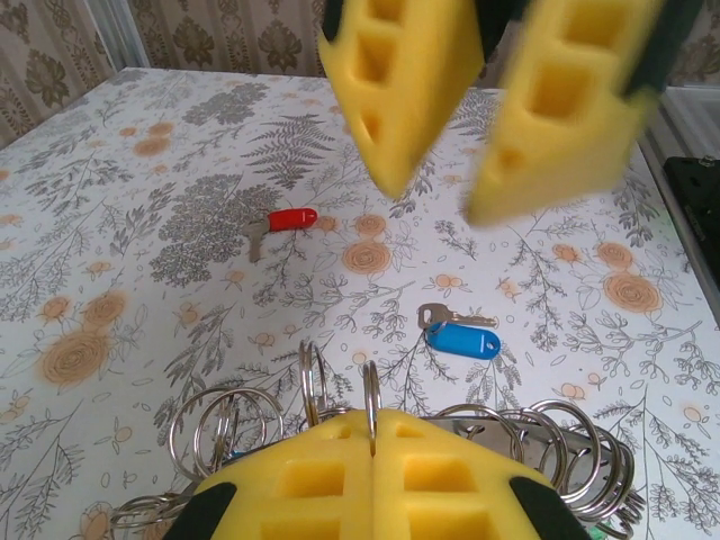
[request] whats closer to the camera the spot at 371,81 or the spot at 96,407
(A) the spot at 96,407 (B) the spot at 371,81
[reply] (B) the spot at 371,81
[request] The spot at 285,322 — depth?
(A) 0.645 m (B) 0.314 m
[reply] (B) 0.314 m
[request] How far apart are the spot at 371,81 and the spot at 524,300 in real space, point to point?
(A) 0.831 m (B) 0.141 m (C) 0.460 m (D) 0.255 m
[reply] (D) 0.255 m
